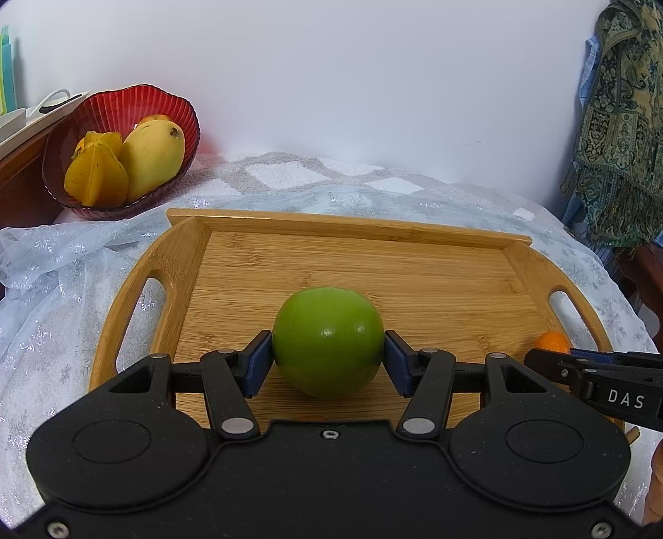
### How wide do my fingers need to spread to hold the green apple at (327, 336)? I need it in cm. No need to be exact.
about 5 cm

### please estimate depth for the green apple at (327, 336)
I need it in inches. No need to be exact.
about 5 in

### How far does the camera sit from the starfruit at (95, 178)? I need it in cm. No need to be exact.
about 24 cm

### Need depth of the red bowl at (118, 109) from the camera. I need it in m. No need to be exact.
about 0.33 m

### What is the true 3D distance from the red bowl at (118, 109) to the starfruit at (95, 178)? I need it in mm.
about 177 mm

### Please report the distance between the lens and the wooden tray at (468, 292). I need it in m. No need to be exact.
about 0.25 m

